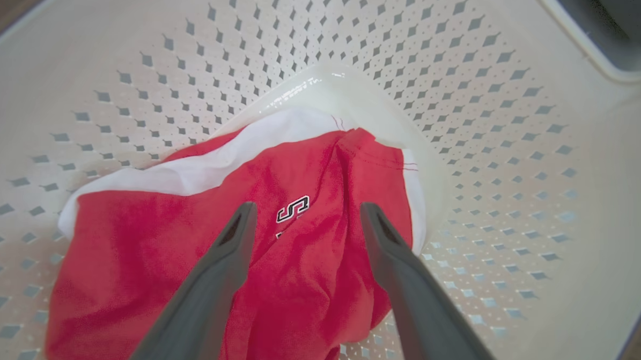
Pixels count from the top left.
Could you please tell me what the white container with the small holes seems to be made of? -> White plastic
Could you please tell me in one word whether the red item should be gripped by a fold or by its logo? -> Fold
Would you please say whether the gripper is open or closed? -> It is open
Depth reading at the spot at pixel 132,244, in inches? Roughly is fine. Digits only. -> 5
